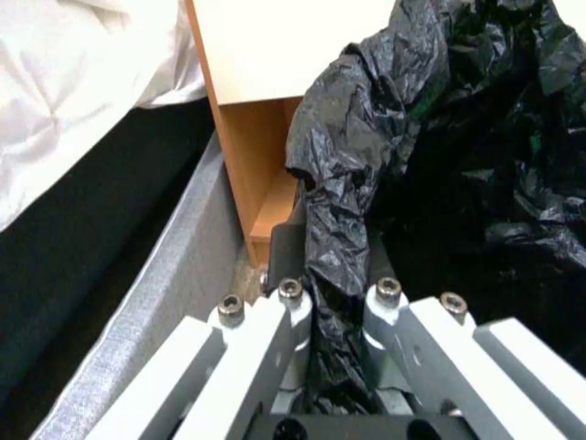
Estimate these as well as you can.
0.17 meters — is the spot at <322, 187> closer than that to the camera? Yes
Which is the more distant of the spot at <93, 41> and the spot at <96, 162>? The spot at <96, 162>
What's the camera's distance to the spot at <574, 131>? 0.165 meters
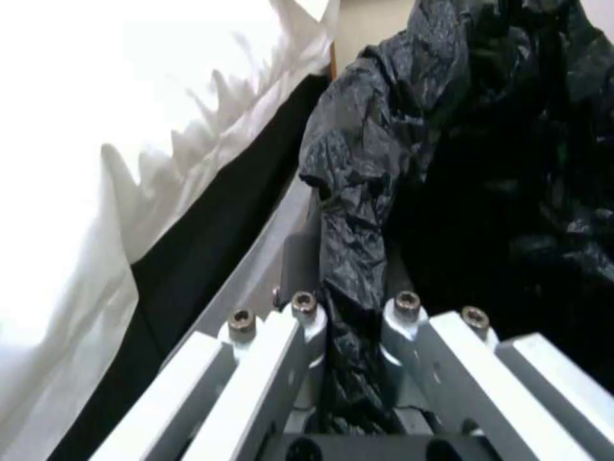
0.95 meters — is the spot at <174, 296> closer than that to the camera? Yes
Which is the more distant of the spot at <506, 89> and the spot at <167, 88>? The spot at <167, 88>
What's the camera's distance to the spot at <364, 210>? 0.110 meters
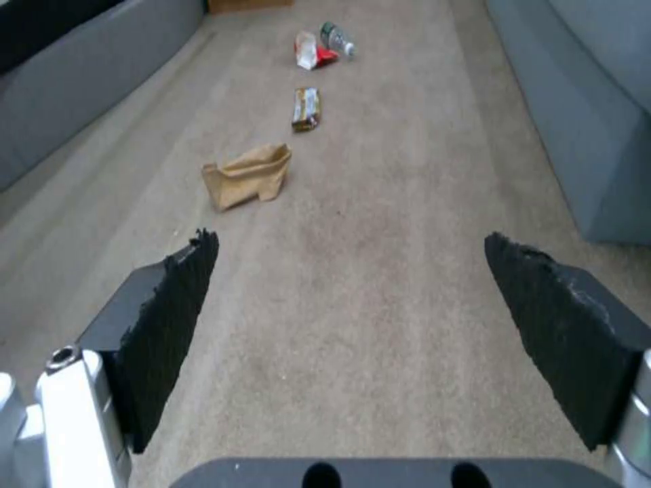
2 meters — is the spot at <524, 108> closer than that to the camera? Yes
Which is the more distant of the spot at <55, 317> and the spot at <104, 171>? The spot at <104, 171>
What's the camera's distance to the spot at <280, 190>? 0.713 meters
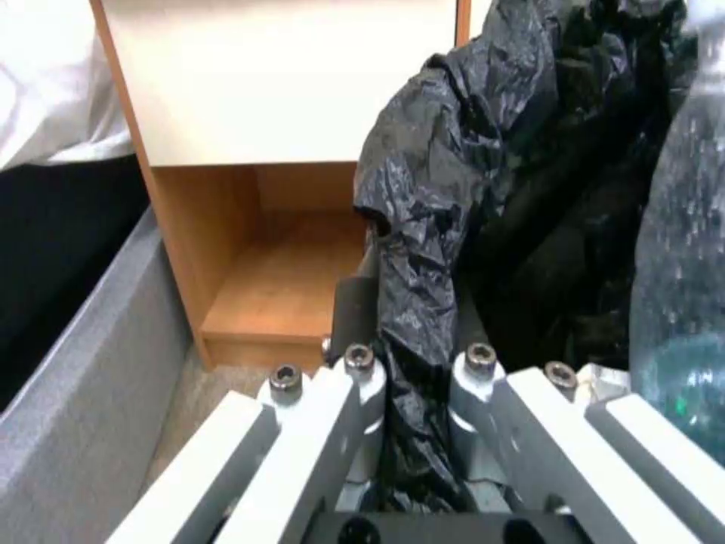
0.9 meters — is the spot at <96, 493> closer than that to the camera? Yes
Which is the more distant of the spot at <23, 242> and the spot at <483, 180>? The spot at <23, 242>
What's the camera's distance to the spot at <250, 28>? 0.362 meters
